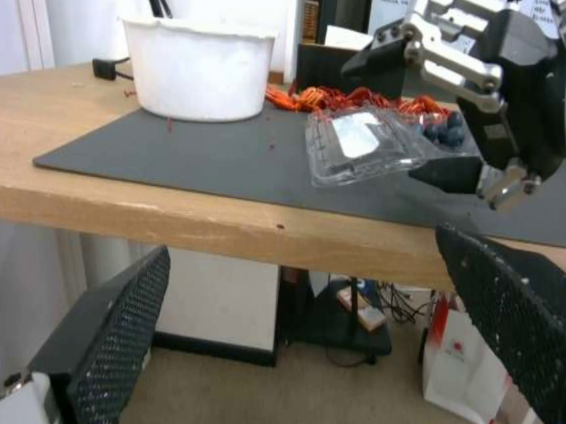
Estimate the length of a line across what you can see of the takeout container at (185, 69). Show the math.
Real size ≈ 18.3 cm
Edge pixels: (132, 64), (267, 77)
Apparent size = sqrt((267 - 132)^2 + (77 - 64)^2) = 136 px
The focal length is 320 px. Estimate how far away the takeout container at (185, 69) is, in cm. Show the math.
Depth = focal length * real size / apparent size = 320 * 18.3 / 136 = 43.1 cm
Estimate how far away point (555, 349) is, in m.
0.069
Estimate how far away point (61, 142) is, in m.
0.328
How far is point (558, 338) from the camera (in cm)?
6.8
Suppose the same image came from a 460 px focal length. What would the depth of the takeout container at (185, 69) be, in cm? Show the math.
Depth = focal length * real size / apparent size = 460 * 18.3 / 136 = 61.9 cm
